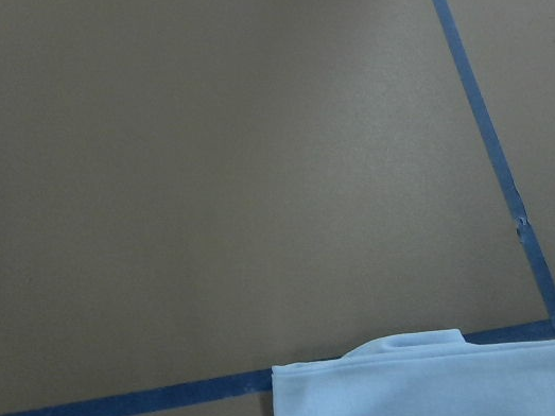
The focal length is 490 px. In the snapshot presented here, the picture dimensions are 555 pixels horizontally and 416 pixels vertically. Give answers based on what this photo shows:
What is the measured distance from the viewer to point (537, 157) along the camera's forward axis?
0.967 ft

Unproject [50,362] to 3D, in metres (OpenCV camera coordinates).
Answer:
(-0.105, 0.072, 0.233)

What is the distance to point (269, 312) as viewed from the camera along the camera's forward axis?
0.813 ft

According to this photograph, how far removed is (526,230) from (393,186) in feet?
0.263

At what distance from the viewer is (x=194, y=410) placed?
0.748 ft

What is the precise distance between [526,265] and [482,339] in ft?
0.169

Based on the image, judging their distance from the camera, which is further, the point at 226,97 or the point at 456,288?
the point at 226,97

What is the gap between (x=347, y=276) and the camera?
0.258 metres

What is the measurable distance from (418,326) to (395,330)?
0.042 feet

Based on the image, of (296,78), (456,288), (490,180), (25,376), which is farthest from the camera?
(296,78)

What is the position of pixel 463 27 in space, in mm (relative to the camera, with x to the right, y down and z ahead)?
(126, -123, 333)

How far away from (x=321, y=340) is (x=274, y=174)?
0.095m

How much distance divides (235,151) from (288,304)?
0.093 m

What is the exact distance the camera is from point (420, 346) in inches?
9.58

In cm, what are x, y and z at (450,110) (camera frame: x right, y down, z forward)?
(10.8, -6.1, 30.5)

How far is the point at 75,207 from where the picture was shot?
0.870ft

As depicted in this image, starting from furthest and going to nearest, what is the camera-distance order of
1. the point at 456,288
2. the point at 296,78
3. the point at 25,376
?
the point at 296,78
the point at 456,288
the point at 25,376

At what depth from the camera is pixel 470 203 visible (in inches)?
11.01

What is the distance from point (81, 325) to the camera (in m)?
0.241

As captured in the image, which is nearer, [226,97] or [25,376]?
[25,376]

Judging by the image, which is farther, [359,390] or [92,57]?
[92,57]

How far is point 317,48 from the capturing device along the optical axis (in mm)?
317

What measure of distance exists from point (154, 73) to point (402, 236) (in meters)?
0.175
